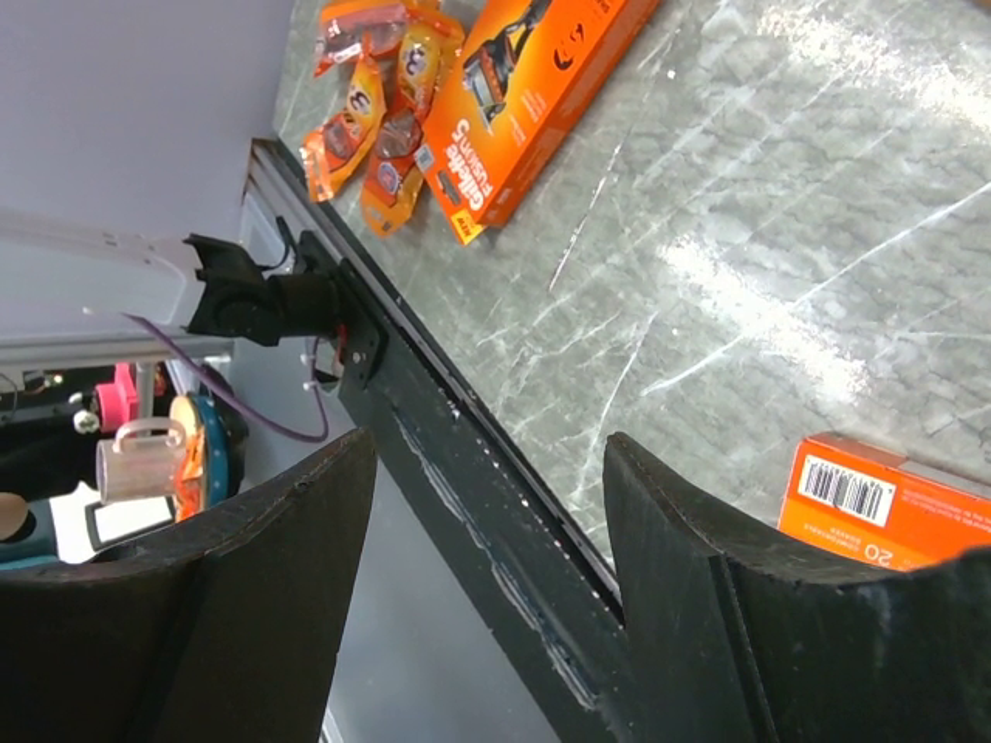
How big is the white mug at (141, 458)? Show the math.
Real span ≈ 10.5 cm
Edge pixels: (136, 420), (146, 497)
Span in the image = sqrt((146 - 136)^2 + (497 - 420)^2) = 78 px
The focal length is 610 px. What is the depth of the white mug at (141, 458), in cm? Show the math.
Depth = focal length * real span / span in the image = 610 * 10.5 / 78 = 82.1 cm
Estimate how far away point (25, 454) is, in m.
1.321
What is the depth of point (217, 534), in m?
0.082
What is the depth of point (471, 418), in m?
0.482
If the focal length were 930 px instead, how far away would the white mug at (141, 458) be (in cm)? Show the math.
Depth = focal length * real span / span in the image = 930 * 10.5 / 78 = 125.2 cm
